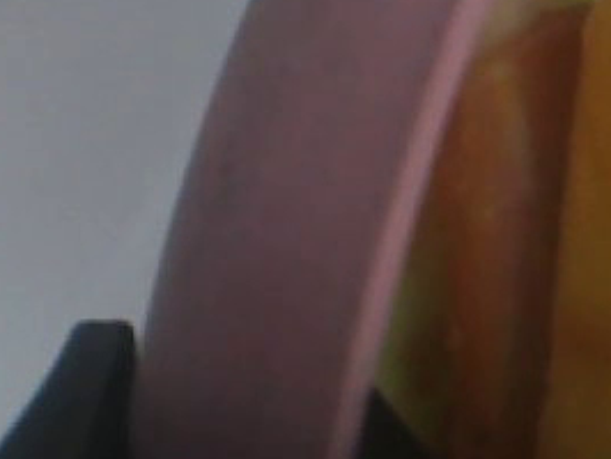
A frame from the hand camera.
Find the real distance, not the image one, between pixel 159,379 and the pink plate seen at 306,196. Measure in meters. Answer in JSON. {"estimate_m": 0.020}
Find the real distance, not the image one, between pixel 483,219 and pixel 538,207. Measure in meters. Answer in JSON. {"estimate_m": 0.006}
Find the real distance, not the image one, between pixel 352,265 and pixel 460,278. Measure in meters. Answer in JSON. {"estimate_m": 0.043}
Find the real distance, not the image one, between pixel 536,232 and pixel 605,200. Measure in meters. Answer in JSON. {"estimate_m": 0.009}
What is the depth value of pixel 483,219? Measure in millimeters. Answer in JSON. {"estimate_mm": 116}
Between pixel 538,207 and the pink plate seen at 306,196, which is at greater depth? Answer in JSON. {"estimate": "pixel 538,207"}
